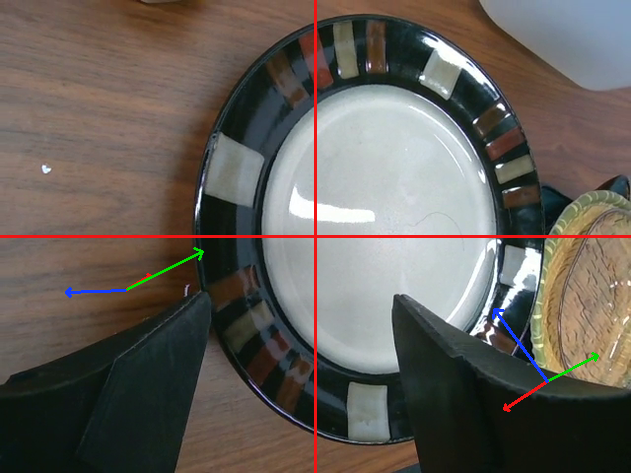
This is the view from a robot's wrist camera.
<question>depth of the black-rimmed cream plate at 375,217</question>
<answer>213 millimeters.</answer>
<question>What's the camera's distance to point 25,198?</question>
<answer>158 millimeters.</answer>
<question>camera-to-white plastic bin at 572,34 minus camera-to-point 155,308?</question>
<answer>83 millimeters.</answer>
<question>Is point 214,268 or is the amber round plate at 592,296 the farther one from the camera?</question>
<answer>The amber round plate at 592,296.</answer>
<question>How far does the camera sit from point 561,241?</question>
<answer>277 millimeters.</answer>
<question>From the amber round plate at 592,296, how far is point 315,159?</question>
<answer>276 millimeters.</answer>
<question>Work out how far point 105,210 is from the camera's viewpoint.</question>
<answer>173 millimeters.</answer>
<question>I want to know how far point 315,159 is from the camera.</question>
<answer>194 millimeters.</answer>
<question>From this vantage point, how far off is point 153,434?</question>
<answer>97 millimeters.</answer>
